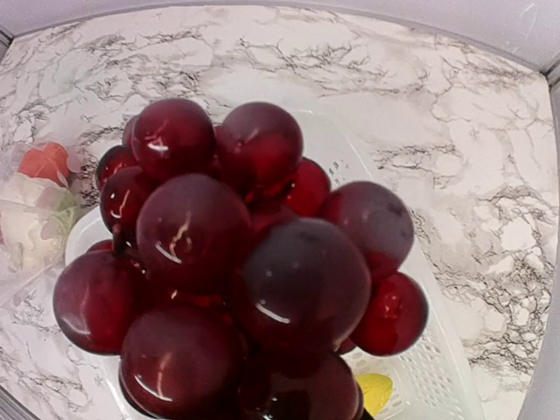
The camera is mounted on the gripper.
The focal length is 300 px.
Relative to the camera, the spot at pixel x=304, y=33 sits at a depth of 35.4 cm.
The camera is separated from the spot at pixel x=280, y=290 by 6.1 cm.
In the comparison between the spot at pixel x=39, y=97 and the spot at pixel x=306, y=275, the closer to the camera is the spot at pixel x=306, y=275.
The depth of the spot at pixel x=436, y=313 is 18.0 cm.
